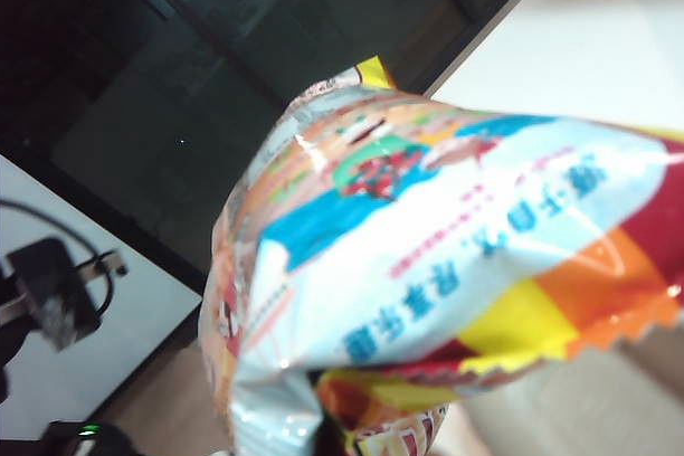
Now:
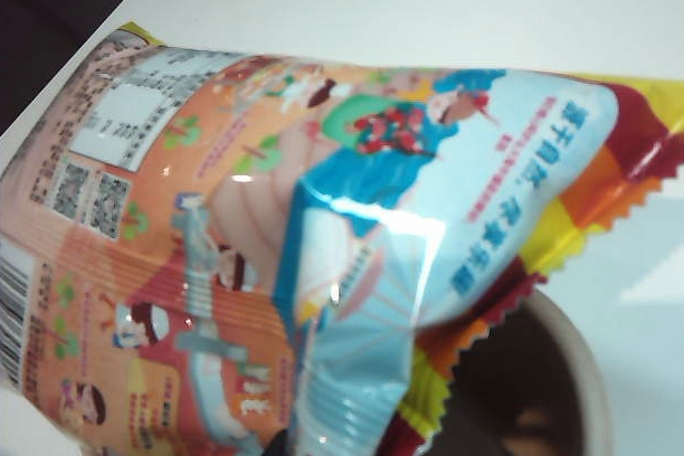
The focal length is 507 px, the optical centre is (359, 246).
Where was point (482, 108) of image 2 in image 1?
moved
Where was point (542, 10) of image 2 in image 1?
out of view
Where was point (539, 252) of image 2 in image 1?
moved
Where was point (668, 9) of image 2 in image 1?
out of view
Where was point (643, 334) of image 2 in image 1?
out of view
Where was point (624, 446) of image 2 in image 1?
out of view
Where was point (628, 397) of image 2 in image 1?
out of view
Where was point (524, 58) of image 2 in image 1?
out of view
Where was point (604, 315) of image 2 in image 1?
out of view
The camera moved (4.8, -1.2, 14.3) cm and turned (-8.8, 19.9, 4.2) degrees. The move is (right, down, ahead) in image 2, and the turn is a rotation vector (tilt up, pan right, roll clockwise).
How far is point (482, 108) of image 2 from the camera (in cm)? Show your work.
In image 1: it moved, so can't triangulate
Estimated depth: about 7.9 cm
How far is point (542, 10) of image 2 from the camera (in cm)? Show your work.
In image 1: out of view, so can't triangulate
Estimated depth: about 21.5 cm
